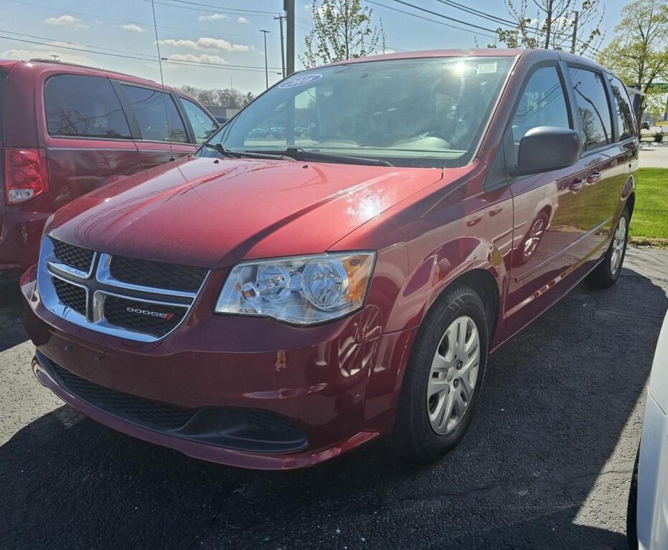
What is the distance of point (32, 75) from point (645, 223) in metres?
7.72

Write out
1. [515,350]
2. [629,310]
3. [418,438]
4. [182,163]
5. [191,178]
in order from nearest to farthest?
[418,438] → [191,178] → [182,163] → [515,350] → [629,310]

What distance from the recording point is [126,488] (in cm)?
221

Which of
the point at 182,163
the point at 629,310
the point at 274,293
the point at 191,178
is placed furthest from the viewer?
the point at 629,310

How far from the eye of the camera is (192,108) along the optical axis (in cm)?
614

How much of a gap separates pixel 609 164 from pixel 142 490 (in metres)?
3.74

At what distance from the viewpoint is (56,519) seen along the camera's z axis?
6.69ft

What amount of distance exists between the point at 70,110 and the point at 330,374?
144 inches

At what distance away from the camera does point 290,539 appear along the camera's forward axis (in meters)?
1.95

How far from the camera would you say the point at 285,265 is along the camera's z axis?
71.9 inches

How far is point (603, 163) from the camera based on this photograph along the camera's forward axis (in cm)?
391

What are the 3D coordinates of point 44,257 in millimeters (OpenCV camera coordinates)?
(-1268, -77, 2404)

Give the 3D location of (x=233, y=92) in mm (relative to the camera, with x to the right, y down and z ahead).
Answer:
(-7379, -13428, 40406)

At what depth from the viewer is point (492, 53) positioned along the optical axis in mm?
3012

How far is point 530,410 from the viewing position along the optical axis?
288 centimetres

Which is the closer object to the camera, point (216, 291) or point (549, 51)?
point (216, 291)

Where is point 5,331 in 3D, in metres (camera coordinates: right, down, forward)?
(-2.28, 0.39, 3.82)

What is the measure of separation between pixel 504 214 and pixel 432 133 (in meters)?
0.54

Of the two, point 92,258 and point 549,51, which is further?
point 549,51

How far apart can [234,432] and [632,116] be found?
16.4 feet

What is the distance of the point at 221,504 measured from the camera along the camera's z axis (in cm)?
212

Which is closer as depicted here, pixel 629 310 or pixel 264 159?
pixel 264 159

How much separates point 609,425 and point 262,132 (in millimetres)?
2489
